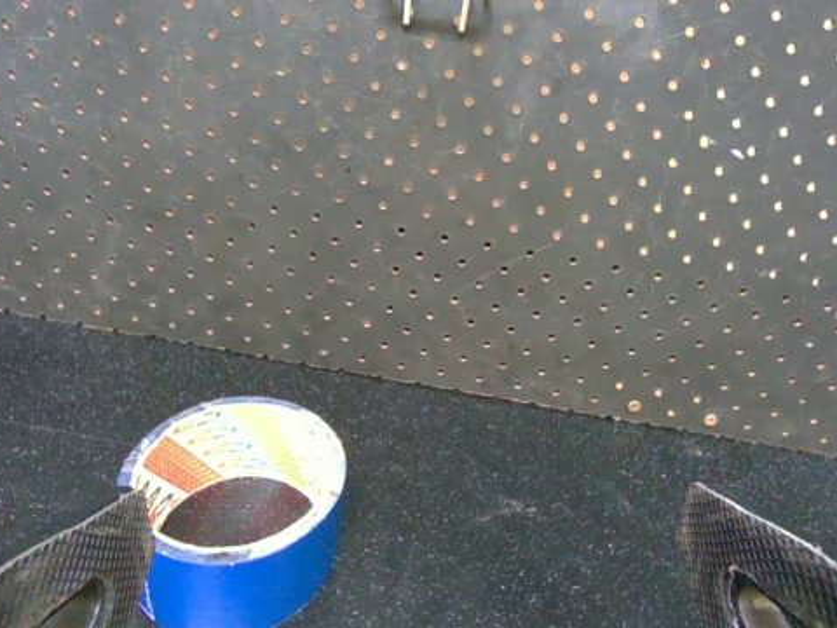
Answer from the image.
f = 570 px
Prompt: Which one's closer to my fingers, the pegboard at column 562, row 227 or the tape roll at column 239, row 522? Reply in plain English.
Response: The tape roll, it's closer.

